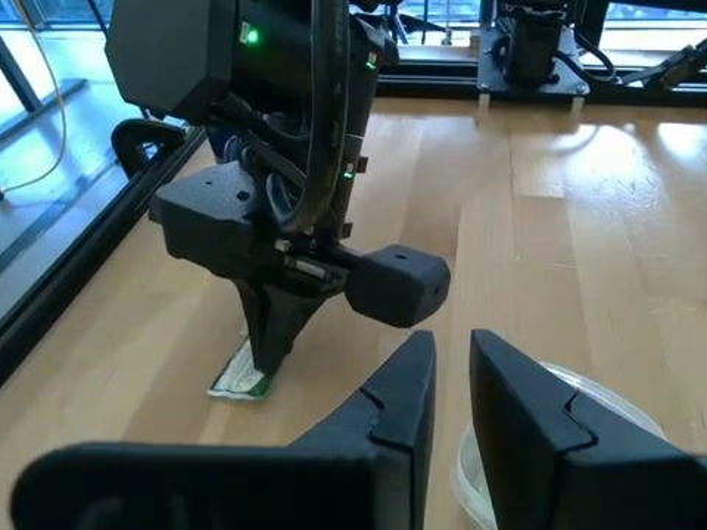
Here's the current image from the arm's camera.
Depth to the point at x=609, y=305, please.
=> Close to 13.1 inches.
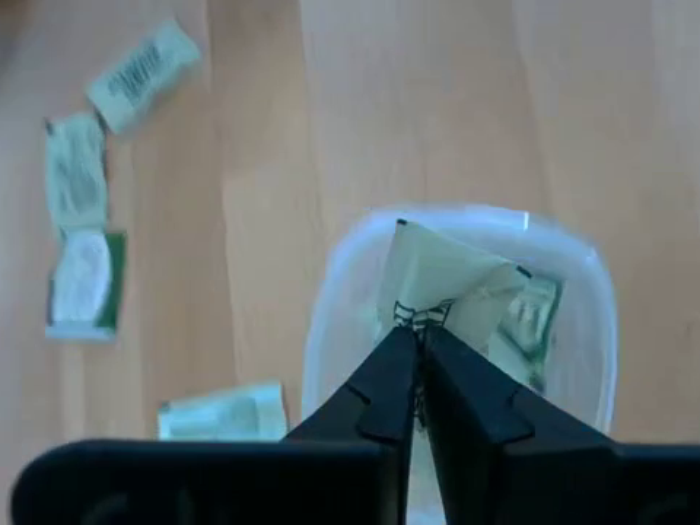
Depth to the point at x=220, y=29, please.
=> Close to 9.2 inches.
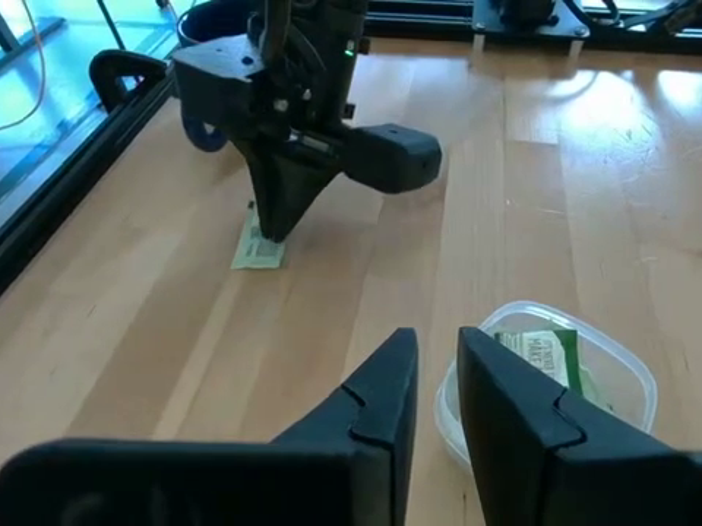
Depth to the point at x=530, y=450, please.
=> Close to 2.4 inches.
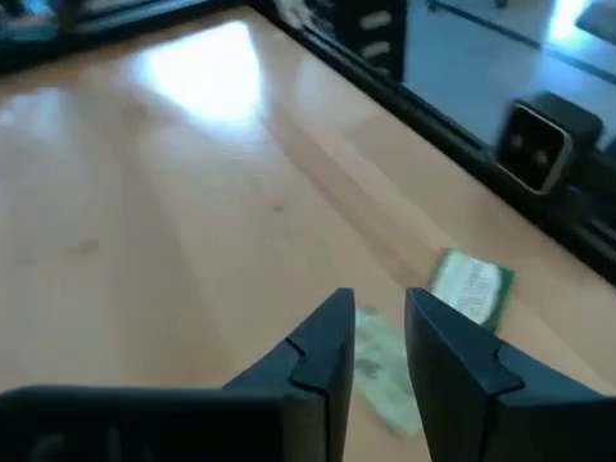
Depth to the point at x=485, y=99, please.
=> Close to 75.4 inches.
